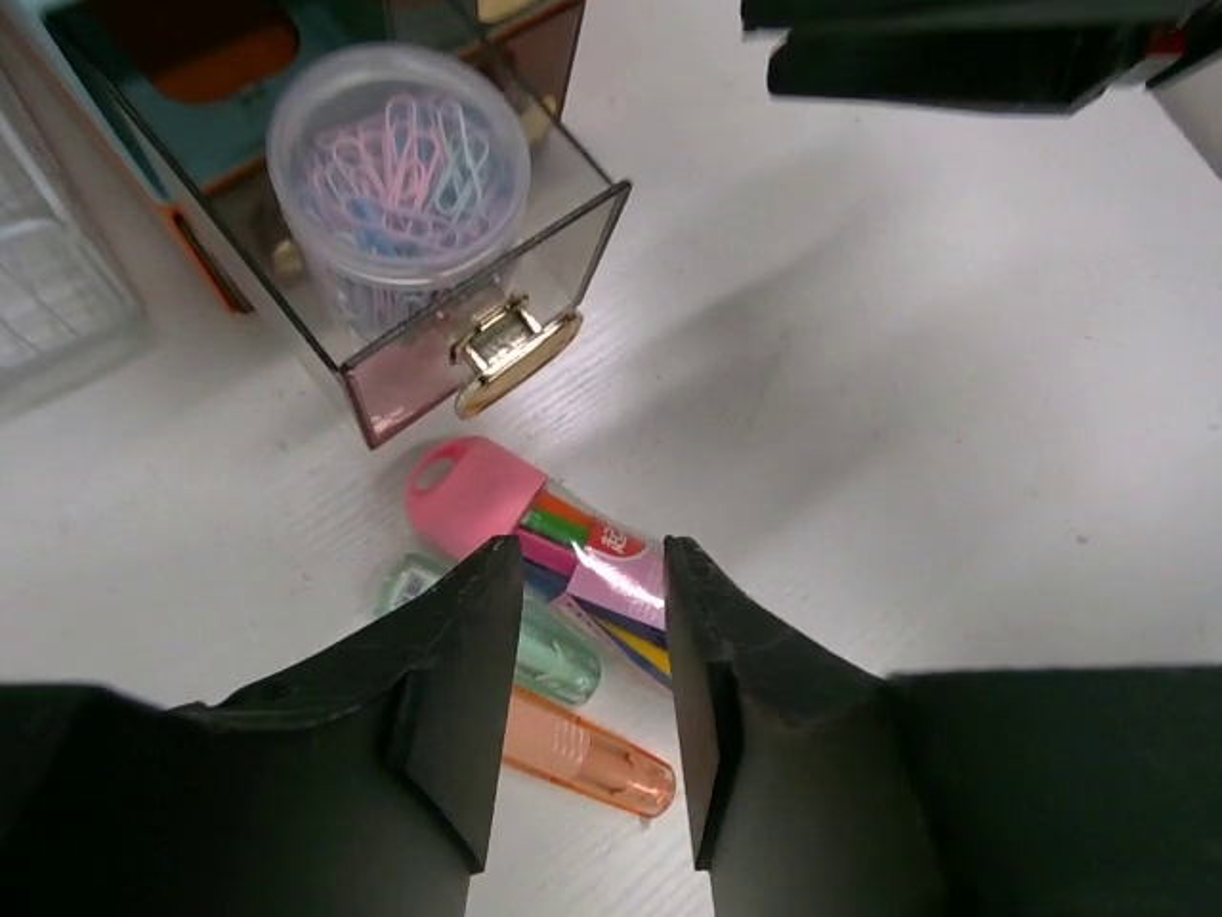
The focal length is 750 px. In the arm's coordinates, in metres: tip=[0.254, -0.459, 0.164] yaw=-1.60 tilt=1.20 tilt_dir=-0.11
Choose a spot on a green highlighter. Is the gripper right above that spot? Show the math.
Green highlighter: at (558, 667)
Where the gripper would land: (526, 618)
Error right in the image ≈ 0.012 m
Error up in the image ≈ -0.018 m
Image right, in the arm's axes = (cos(yaw), sin(yaw)) = (cos(-1.60), sin(-1.60)) = (-0.029, -1.000)
Image up, in the arm's axes = (-sin(yaw), cos(yaw)) = (1.000, -0.029)
Move = error right · image right + error up · image up = 0.012 · (-0.029, -1.000) + (-0.018) · (1.000, -0.029) = (-0.018, -0.011) m
Target = tip + move = (0.254, -0.459) + (-0.018, -0.011) = (0.236, -0.470) m
Distance to move = √((-0.018)² + (-0.011)²) = 0.021 m
Lined up (within 0.02 m)? 0.021 ≥ 0.02, so no
